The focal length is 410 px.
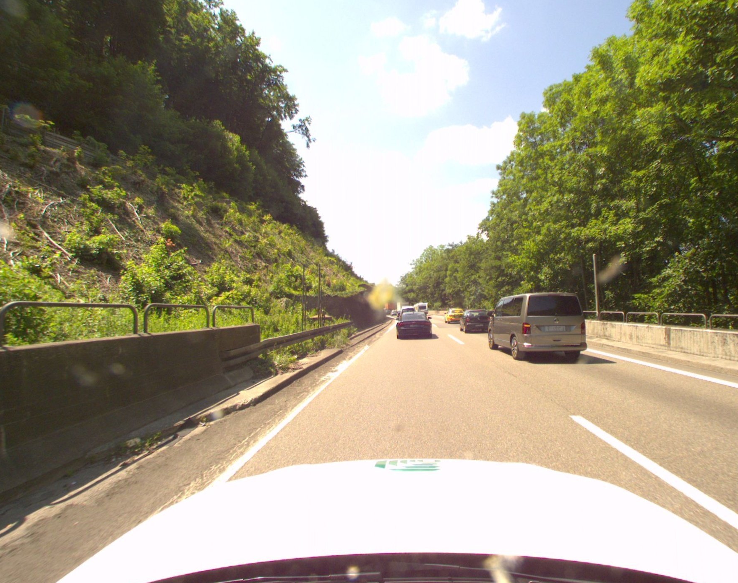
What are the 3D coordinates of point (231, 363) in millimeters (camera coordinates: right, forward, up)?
(-2642, 8165, -1391)

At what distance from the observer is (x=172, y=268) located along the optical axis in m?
18.2

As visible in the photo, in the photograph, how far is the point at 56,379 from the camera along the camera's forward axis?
13.7ft

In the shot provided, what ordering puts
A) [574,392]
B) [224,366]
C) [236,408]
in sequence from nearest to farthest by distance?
[236,408]
[574,392]
[224,366]

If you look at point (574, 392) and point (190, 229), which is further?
point (190, 229)

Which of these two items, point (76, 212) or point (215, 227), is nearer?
point (76, 212)

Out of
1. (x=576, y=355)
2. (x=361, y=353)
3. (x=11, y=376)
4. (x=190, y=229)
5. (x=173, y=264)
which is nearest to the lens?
(x=11, y=376)

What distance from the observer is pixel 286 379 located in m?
8.69

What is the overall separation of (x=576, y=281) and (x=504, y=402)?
28.5 metres

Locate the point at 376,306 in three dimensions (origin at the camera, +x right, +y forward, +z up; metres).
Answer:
(1.09, 50.14, -1.85)

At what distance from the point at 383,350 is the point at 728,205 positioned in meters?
14.9

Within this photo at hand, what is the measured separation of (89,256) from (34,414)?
13.6 meters

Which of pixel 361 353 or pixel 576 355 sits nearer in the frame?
pixel 576 355

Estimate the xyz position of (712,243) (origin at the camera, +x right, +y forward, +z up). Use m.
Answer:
(12.94, 14.33, 1.80)

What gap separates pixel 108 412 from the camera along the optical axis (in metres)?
4.76

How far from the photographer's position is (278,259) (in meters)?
32.1

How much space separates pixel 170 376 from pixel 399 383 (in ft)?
13.8

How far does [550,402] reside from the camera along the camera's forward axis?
6243 mm

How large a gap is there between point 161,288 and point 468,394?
11211 millimetres

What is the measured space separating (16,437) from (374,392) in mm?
5052

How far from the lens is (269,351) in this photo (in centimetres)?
1021

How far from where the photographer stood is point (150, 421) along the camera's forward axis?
5.27 metres

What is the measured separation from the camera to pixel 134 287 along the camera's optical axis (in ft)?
44.7
